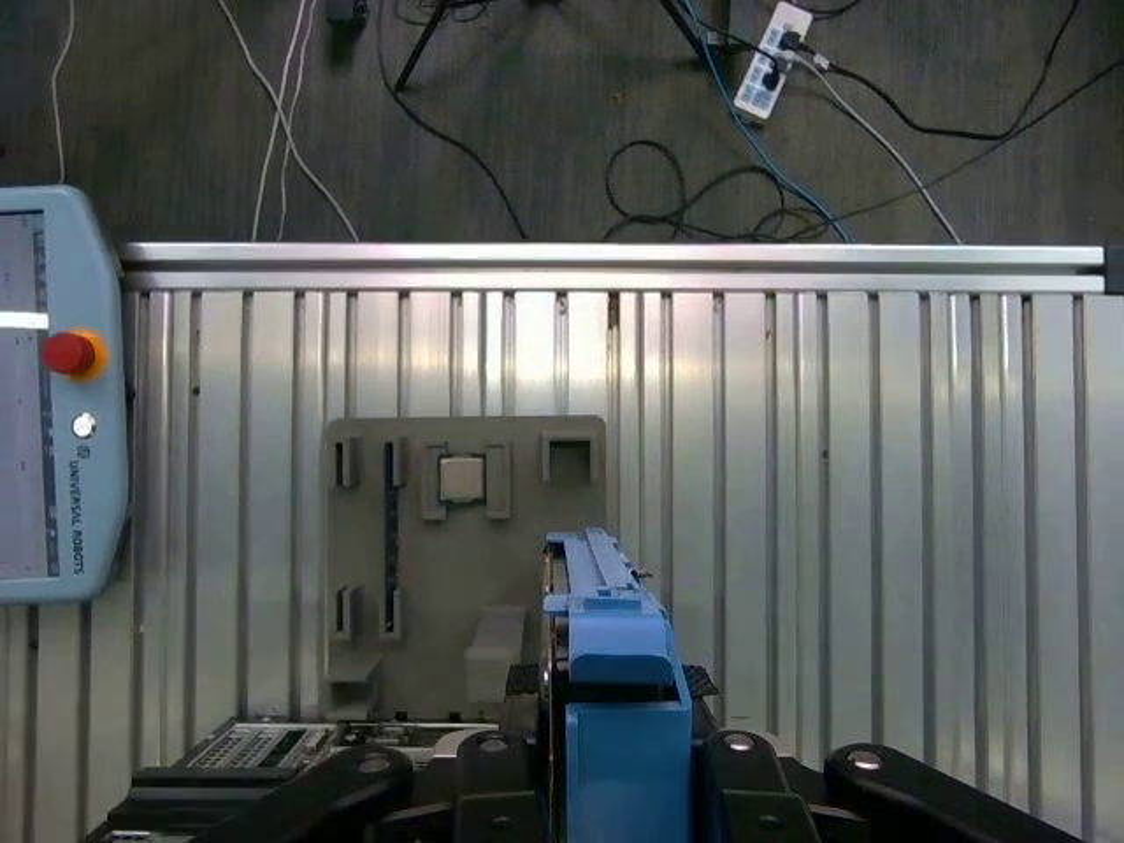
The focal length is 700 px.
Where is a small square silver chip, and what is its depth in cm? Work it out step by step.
Location: (461, 478)
Edge pixels: (461, 455), (461, 503)
Size in pixels = 503 - 455 = 48 px
Actual size: about 3.4 cm
Depth = focal length * actual size / size in pixels = 700 * 3.4 / 48 = 49.6 cm
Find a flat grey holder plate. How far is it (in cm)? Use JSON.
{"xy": [464, 562], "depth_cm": 51.5}
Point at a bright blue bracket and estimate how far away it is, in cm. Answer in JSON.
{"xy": [622, 710], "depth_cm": 11.9}
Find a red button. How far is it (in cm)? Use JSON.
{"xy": [71, 353], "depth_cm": 47.0}
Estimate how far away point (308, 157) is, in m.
1.392
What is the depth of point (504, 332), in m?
0.533
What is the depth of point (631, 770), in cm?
11.7
